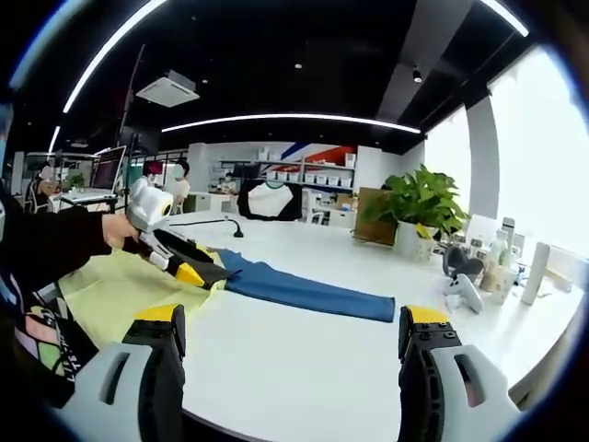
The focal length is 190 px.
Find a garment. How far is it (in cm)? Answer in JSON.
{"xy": [264, 202], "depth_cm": 135.6}
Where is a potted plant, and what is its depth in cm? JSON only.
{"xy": [420, 198], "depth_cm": 57.6}
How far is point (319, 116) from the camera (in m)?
3.656
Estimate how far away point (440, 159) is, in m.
2.766
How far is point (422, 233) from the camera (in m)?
0.580
